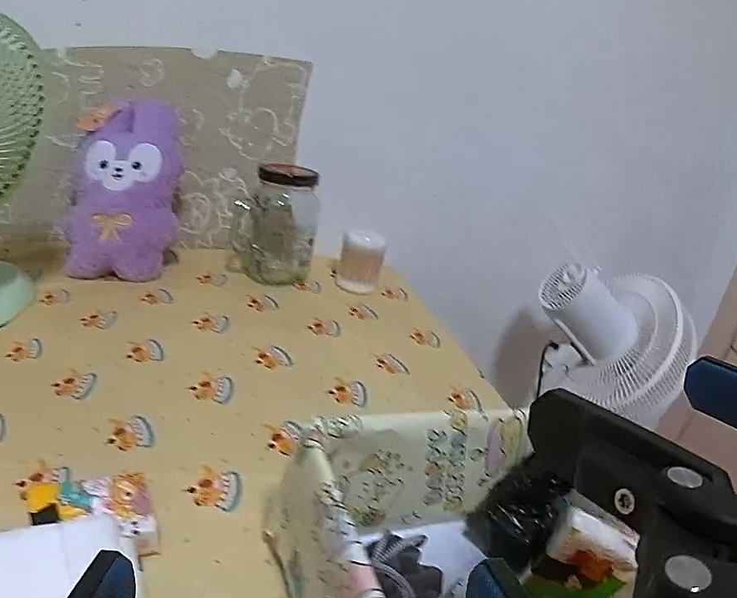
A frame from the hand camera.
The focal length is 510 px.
- Measure the straight-line distance from the point at (12, 59) to the point at (325, 72). Answer in centimetres.
- That's roughly 40.8 cm.
- I'd like the distance from the camera to the point at (709, 261). Answer in centimetres.
- I'd say 104.1 cm.
- What depth does the camera see the point at (12, 59) at (centimetres)?
- Roughly 31.9 cm from the viewpoint.
- What distance separates the point at (451, 60) from the camera (centimetres)?
- That's 68.9 cm.
- Tell me the distance between the point at (143, 14) and the point at (451, 60). Answer in centimetres.
- Estimated: 41.6 cm.
